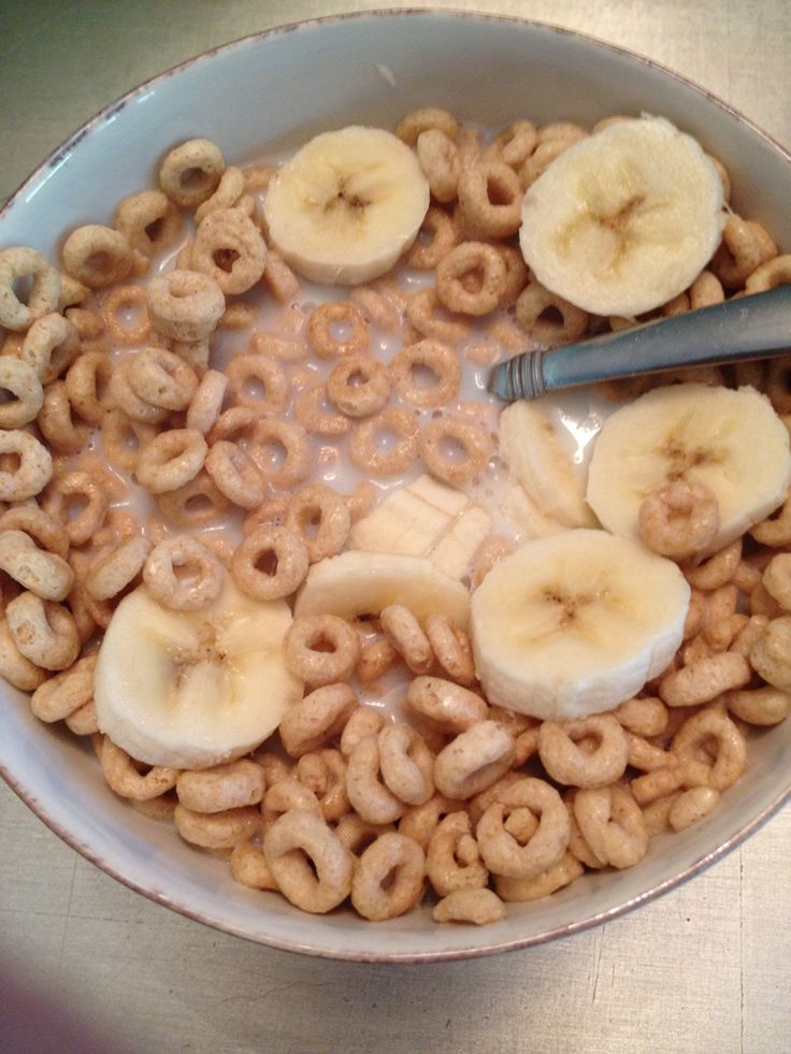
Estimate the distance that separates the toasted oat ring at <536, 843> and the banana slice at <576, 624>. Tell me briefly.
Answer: Somewhere around 0.032 meters.
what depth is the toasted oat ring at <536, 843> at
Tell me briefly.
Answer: The depth is 0.190 meters.
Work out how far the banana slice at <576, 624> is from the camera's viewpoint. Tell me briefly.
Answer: Approximately 0.201 meters.
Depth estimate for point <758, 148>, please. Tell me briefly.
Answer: I'd say 0.215 meters.
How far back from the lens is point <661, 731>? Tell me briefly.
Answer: Looks like 0.203 meters.
